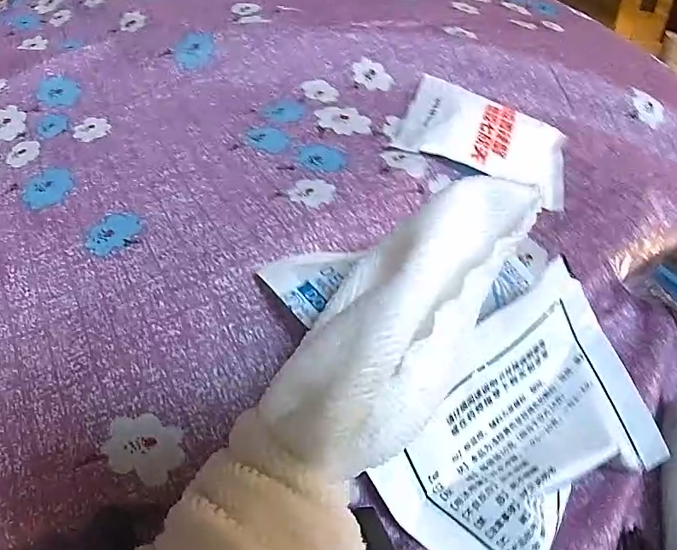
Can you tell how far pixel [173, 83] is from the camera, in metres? approx. 0.249 metres
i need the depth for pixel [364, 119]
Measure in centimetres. approx. 23.6 centimetres
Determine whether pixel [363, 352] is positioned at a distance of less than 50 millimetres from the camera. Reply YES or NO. NO
